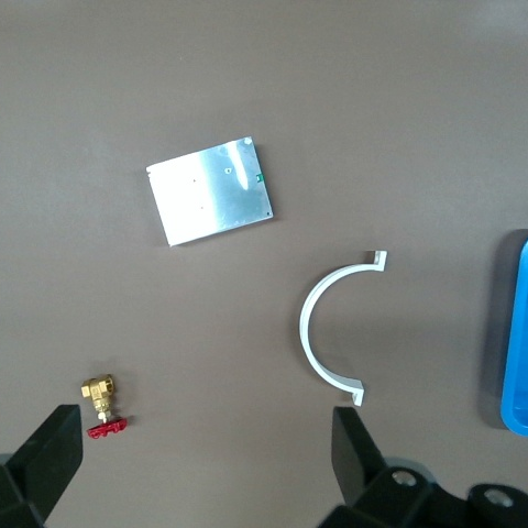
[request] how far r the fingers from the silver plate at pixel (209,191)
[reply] 37.6cm.
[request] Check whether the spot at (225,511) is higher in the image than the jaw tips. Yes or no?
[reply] No.
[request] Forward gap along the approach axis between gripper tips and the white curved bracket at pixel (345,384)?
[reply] 37.0cm.
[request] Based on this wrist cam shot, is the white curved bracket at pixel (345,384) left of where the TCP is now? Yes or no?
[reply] No.
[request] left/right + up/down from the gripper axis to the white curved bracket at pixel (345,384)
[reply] 15.3cm right, 11.8cm down.
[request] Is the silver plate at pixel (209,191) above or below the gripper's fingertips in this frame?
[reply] Above.
